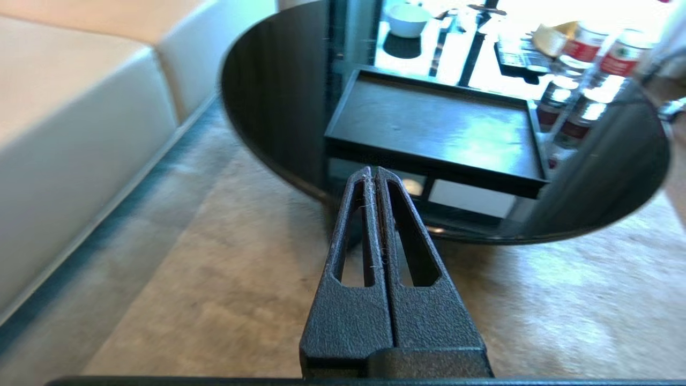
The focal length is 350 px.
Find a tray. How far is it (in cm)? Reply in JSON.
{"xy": [434, 120], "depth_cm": 64.9}
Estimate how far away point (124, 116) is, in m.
0.839
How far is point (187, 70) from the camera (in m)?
1.048
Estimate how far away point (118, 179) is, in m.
0.867
